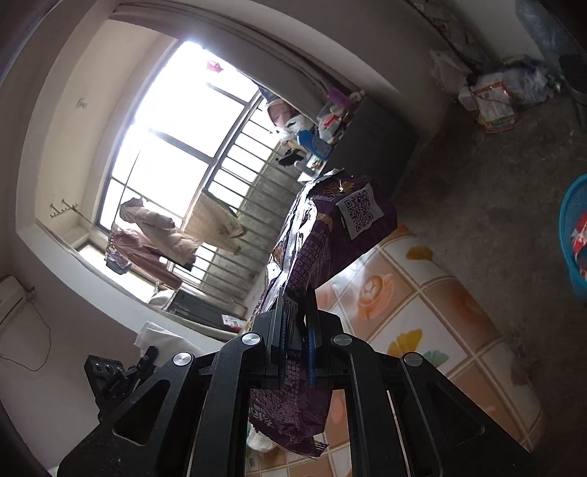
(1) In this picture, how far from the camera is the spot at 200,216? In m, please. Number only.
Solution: 2.266
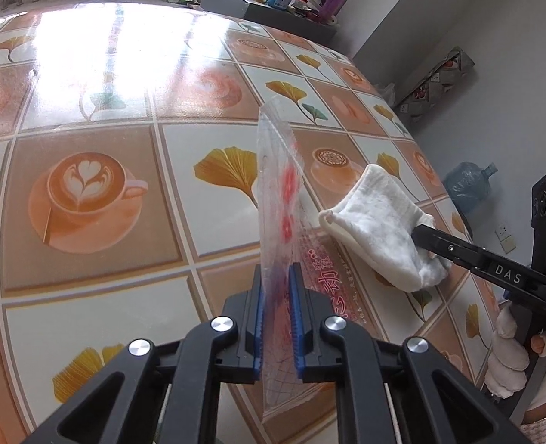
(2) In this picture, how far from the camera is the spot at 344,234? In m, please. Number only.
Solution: 0.162
